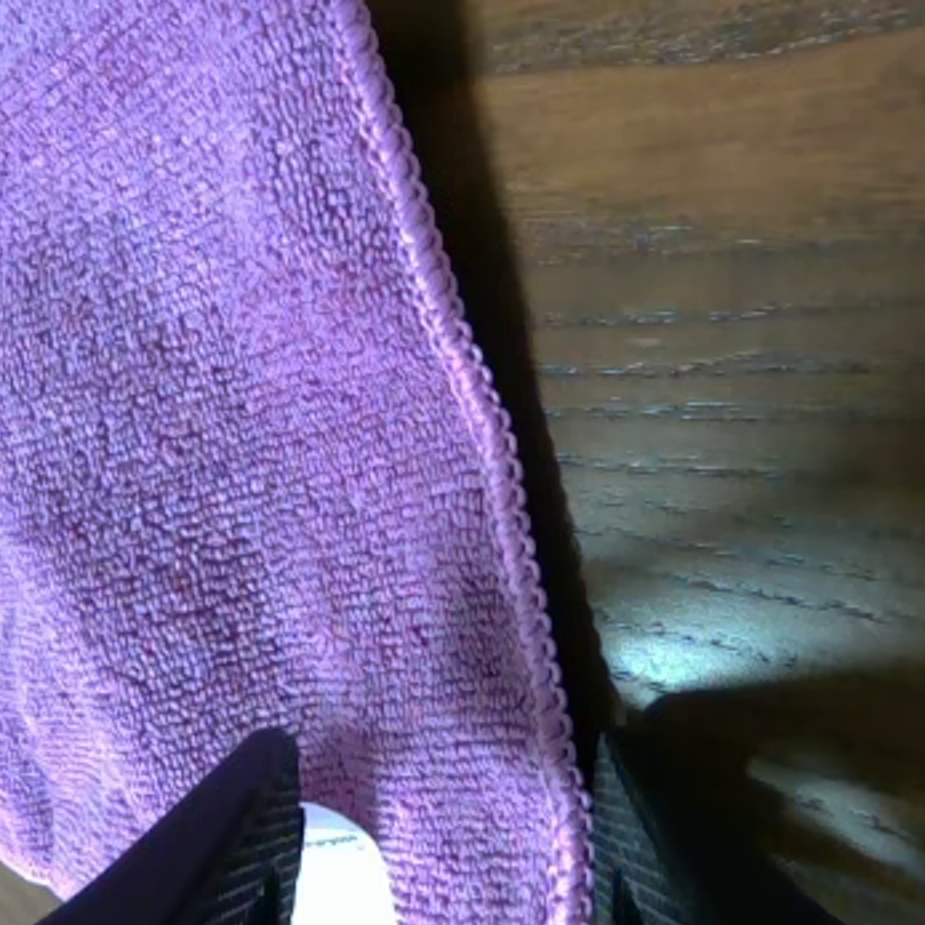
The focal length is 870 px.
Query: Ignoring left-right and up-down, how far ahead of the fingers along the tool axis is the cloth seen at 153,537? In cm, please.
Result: 3.4 cm
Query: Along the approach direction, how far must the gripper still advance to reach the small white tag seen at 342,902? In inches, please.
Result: 0.5 in
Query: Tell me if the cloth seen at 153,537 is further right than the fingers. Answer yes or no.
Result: no
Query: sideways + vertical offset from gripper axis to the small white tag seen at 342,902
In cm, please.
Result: left 1.4 cm and down 3.4 cm
